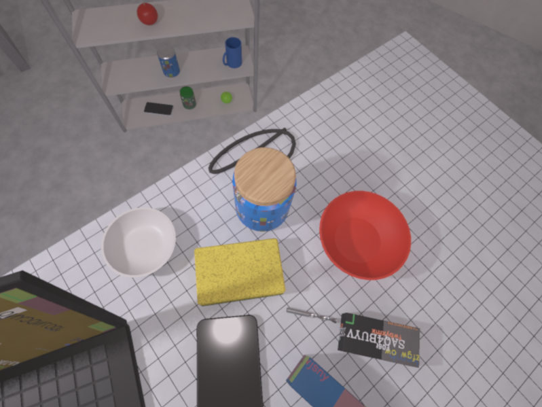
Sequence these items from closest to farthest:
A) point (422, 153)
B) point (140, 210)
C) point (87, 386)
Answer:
point (87, 386)
point (140, 210)
point (422, 153)

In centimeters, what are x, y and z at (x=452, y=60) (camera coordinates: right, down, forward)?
(108.9, -85.9, 192.6)

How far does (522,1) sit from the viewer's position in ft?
6.10

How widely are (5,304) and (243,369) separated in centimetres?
25.3

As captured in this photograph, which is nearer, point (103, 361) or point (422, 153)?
point (103, 361)

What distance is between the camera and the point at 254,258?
1.379 feet

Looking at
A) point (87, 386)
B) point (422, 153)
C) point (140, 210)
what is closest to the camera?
point (87, 386)

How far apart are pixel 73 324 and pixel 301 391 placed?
250 millimetres

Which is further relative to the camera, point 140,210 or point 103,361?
point 140,210

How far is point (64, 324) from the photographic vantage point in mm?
320

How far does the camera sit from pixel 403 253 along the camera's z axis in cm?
43.2

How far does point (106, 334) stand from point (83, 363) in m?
0.04

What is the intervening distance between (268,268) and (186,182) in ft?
0.60

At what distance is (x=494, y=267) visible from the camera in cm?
46.4

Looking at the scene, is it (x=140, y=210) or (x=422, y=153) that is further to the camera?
(x=422, y=153)

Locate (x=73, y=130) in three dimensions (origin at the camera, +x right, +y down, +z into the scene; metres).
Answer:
(-0.977, -0.364, 1.593)

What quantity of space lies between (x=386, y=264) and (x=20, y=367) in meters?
0.47

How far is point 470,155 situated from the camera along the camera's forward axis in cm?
53.4

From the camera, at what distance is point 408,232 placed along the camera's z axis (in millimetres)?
436

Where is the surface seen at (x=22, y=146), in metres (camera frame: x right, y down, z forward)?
(-1.194, -0.274, 1.543)

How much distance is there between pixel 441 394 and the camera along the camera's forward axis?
39.8cm

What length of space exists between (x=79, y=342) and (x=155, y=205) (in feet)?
0.63

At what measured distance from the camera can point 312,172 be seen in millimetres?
505
